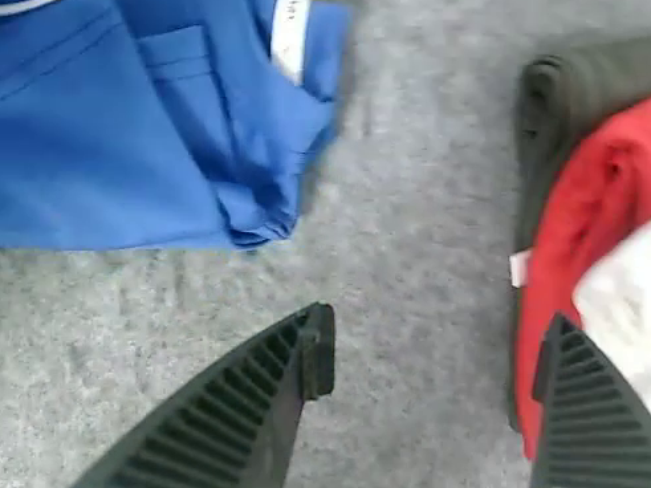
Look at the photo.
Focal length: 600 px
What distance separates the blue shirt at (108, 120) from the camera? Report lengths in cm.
I'd estimate 22.6 centimeters.

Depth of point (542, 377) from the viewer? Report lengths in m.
Point (542, 377) sits about 0.113 meters away.

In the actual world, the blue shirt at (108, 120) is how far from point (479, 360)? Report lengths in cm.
Just about 18.2 centimeters.

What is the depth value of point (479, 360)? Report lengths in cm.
Maybe 26.5 centimeters.

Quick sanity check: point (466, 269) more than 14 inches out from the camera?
no

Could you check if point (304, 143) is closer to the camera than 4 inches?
no

